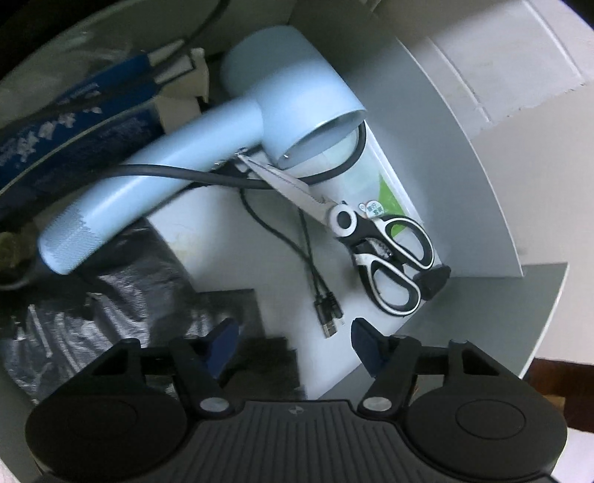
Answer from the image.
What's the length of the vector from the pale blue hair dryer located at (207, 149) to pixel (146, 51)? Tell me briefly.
Straight line: 0.080 meters.

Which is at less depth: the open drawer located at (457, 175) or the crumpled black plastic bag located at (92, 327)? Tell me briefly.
The crumpled black plastic bag sits closer.

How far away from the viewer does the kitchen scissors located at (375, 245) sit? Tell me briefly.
I'd say 0.216 meters.

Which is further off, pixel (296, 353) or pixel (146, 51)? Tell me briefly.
The more distant is pixel (296, 353).

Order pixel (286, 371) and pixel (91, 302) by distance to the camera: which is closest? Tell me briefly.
Pixel (91, 302), by the look of it.

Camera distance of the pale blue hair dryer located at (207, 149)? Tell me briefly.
The camera is 0.156 meters from the pale blue hair dryer located at (207, 149).

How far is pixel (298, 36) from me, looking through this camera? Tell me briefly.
0.149 meters, roughly.

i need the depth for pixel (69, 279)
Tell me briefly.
I'd say 0.147 meters.

